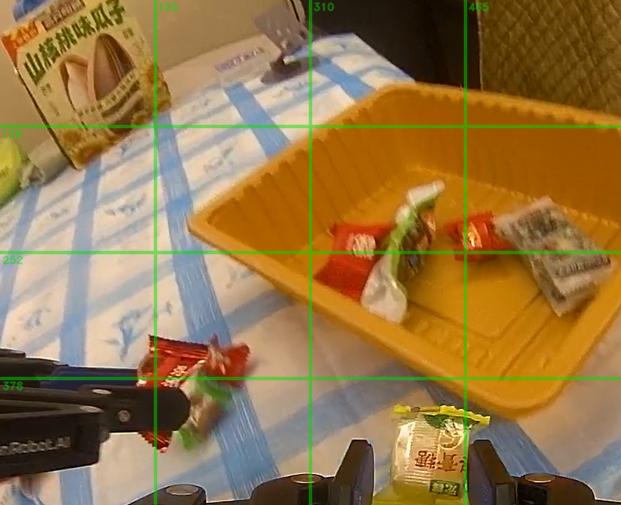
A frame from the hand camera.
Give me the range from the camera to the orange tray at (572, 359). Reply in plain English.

19.0 centimetres from the camera.

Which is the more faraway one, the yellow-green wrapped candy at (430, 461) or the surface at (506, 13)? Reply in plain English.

The surface at (506, 13) is further.

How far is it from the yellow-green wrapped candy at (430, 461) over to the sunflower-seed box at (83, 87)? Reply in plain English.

My estimate is 78.2 centimetres.

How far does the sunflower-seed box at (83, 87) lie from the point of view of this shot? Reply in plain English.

Roughly 75.6 centimetres.

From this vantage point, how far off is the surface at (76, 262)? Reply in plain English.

55.9 centimetres, roughly.

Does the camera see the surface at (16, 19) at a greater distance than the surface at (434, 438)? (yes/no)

Yes

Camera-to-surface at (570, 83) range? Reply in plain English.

I'd estimate 86.2 centimetres.

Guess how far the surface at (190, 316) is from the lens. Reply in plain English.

Close to 40.6 centimetres.

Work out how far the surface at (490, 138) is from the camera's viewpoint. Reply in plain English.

38.3 centimetres from the camera.

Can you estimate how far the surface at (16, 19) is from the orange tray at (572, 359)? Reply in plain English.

roughly 89.2 centimetres

